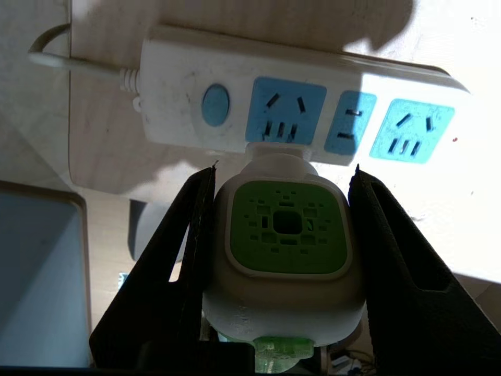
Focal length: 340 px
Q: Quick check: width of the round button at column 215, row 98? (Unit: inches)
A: 0.5 inches.
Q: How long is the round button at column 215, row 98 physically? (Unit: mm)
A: 20 millimetres.
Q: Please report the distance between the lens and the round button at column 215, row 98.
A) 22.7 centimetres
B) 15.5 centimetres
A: B) 15.5 centimetres
